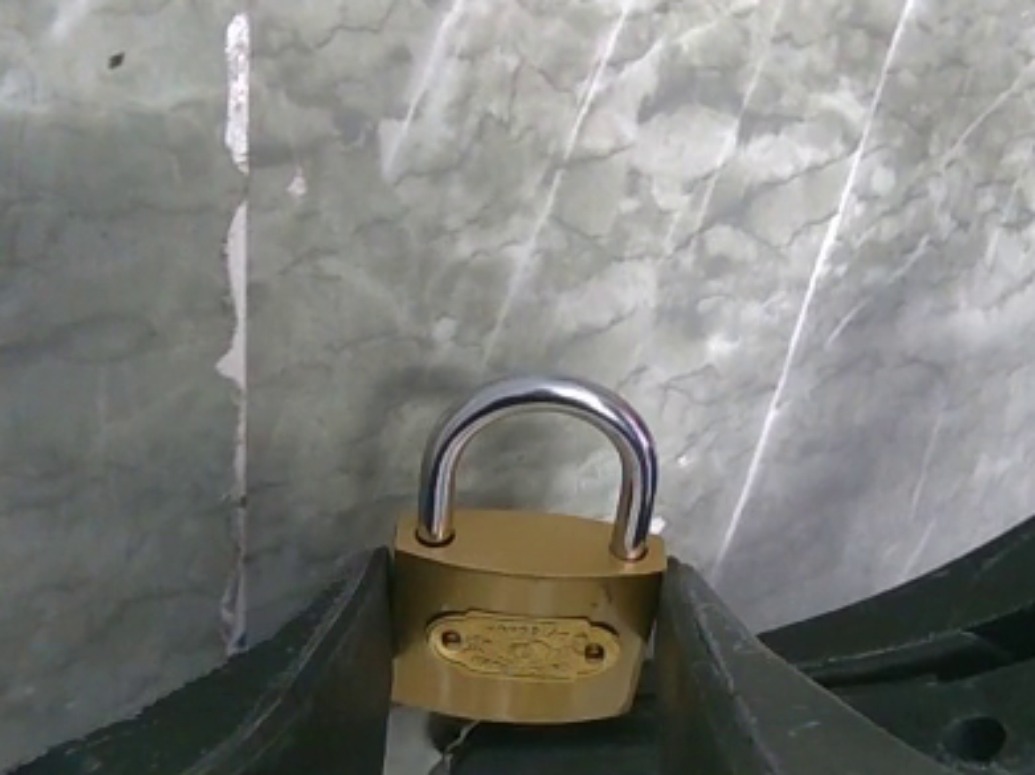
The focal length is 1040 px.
- Hey, the place where the brass padlock seen at [528, 609] is: how would the silver shackle seen at [509, 398] have to move to get there, in the camera's left/right, up/down and forward/back? In cm, please.
= 0.2 to the right / 2.8 down / 0.4 forward
- Is the brass padlock over 7 centimeters wide?
= No
